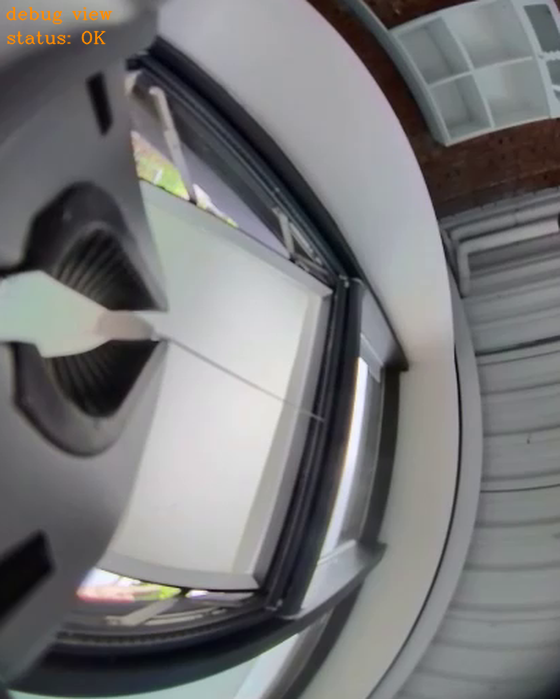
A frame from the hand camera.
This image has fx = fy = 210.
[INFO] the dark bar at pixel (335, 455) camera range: 38 cm.
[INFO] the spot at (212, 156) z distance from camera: 34 cm.
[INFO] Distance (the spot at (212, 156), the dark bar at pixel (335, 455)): 70 cm.
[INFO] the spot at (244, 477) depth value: 40 cm.
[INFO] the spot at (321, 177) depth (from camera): 38 cm.
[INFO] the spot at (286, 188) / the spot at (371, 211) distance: 22 cm.
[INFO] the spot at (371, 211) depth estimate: 43 cm.
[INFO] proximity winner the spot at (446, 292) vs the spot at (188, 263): The spot at (188, 263).
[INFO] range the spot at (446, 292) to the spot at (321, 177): 54 cm.
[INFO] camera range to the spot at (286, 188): 39 cm.
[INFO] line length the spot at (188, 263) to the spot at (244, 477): 50 cm.
